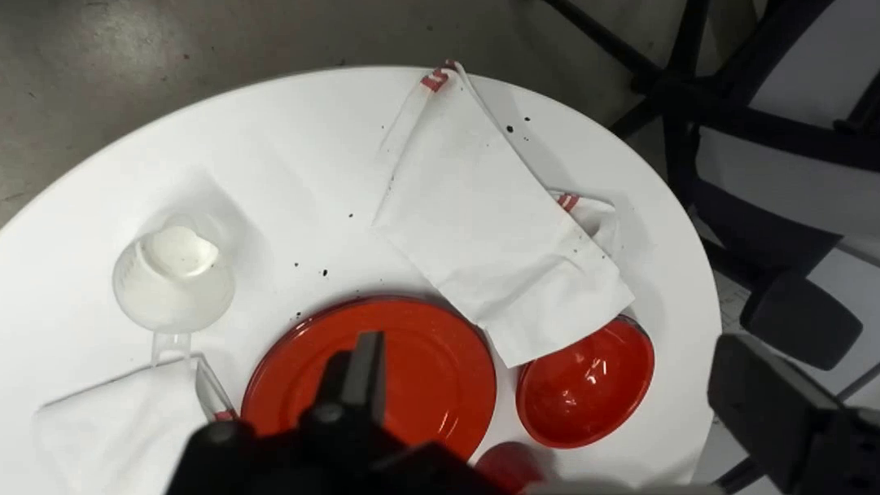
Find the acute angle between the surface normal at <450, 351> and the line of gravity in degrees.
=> 15
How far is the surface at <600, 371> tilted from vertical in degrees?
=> 60
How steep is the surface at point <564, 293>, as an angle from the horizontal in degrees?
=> 25
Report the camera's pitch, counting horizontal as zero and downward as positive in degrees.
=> 64
